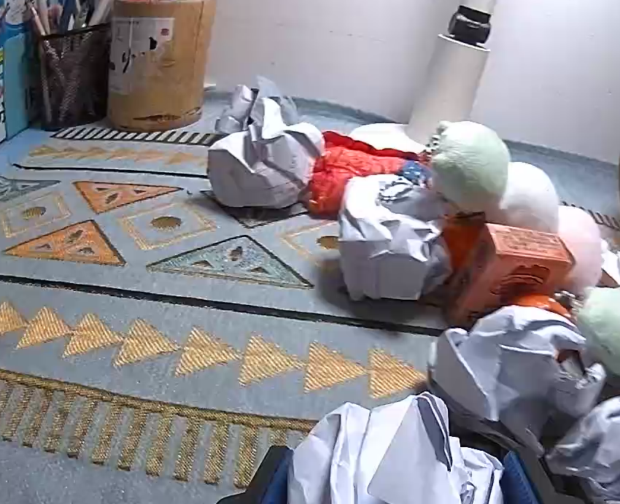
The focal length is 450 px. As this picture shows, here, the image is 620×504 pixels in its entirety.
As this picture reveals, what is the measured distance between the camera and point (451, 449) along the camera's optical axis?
91 millimetres

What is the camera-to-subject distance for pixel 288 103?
345 millimetres

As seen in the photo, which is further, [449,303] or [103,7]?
[103,7]

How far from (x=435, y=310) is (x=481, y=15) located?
0.260m

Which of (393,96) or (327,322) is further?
(393,96)

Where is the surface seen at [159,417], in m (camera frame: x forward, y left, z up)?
(0.149, 0.057, -0.057)

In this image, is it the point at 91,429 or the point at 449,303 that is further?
the point at 449,303

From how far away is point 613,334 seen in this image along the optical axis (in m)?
0.130

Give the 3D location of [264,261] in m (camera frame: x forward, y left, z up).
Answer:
(0.234, 0.024, -0.005)

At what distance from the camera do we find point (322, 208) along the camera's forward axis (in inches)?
10.77

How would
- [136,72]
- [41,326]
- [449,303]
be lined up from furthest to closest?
[136,72] → [449,303] → [41,326]

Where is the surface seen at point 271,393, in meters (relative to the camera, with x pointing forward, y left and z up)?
(0.164, 0.016, -0.053)

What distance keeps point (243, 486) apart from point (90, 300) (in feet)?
0.389

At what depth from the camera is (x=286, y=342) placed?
0.188 meters

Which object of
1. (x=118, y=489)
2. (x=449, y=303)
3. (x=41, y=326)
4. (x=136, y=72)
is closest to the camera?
(x=118, y=489)

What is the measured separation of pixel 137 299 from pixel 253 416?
8.5 centimetres

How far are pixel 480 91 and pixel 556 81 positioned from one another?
83 mm

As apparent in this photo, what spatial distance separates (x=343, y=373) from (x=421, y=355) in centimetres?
3.8

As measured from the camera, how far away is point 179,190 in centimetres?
28.9

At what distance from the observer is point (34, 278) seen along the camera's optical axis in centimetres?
20.3

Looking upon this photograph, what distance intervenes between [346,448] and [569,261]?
0.141 m

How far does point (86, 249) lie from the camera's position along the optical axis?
0.745ft

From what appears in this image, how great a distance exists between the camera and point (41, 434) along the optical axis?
13.5 centimetres
